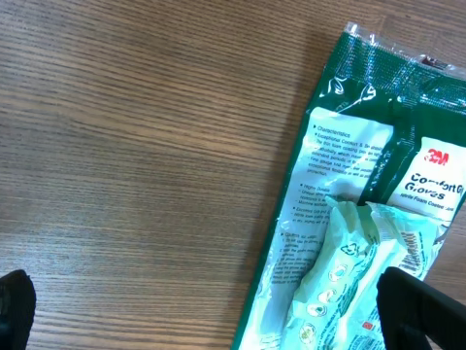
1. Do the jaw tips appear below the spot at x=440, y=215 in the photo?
yes
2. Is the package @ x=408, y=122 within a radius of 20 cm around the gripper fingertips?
yes
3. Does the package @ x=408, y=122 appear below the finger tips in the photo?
no
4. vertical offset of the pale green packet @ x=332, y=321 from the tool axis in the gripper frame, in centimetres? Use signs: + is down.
9.9
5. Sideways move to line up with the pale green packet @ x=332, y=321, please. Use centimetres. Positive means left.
-7.6
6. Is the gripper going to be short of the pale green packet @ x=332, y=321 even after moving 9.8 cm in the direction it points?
no
